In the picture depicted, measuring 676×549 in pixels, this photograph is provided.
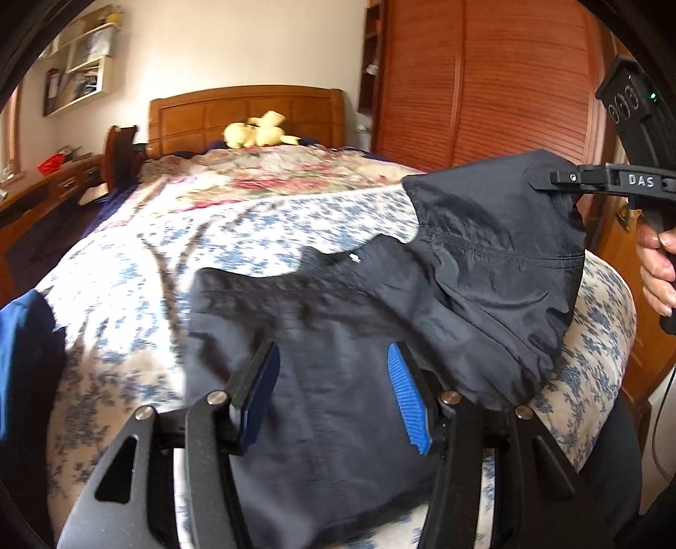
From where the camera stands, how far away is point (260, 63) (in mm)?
1329

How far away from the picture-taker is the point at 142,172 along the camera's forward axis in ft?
3.424

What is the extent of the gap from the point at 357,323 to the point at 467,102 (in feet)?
4.021

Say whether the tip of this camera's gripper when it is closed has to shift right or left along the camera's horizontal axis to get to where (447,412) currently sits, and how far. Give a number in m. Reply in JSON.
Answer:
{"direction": "right", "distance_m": 0.035}

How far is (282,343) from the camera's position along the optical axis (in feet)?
0.790

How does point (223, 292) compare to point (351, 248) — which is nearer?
point (223, 292)

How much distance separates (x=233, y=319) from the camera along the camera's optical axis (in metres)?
0.253

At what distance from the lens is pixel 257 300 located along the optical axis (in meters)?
0.288

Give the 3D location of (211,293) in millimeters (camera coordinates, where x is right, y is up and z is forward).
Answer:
(-145, -15, 278)

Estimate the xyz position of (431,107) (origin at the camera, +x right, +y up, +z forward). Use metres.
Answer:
(0.514, 0.932, 1.104)

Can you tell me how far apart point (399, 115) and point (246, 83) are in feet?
3.669

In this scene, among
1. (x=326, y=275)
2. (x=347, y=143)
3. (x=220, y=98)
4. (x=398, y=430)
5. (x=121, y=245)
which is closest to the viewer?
(x=398, y=430)

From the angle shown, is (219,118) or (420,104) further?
(219,118)

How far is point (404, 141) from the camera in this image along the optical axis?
139.1cm

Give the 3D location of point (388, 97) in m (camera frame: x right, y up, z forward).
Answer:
(0.346, 1.224, 1.393)

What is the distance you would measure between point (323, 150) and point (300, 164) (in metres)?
0.325

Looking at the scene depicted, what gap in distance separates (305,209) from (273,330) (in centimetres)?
48.8

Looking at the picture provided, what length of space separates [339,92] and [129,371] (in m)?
2.167

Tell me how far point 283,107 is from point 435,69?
1.081m

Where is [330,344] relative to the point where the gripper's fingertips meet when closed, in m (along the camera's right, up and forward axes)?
(-0.005, -0.026, 0.113)

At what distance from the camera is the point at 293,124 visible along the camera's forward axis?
1.614m

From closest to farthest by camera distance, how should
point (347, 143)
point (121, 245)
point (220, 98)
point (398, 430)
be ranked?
1. point (398, 430)
2. point (121, 245)
3. point (220, 98)
4. point (347, 143)

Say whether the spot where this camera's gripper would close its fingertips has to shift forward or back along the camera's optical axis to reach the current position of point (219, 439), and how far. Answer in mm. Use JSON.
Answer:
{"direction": "back", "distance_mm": 74}

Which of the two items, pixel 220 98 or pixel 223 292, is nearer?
pixel 223 292

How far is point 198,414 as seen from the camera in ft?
0.204

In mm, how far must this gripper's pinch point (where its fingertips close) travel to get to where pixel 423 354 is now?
128

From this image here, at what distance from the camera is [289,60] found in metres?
1.391
